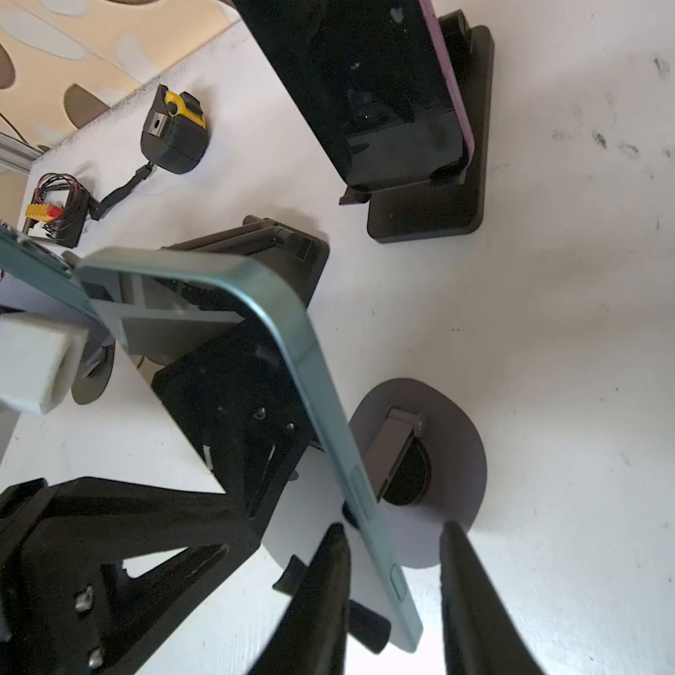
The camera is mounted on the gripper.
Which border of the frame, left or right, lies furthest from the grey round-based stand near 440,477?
Left

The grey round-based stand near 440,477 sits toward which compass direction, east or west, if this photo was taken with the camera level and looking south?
West

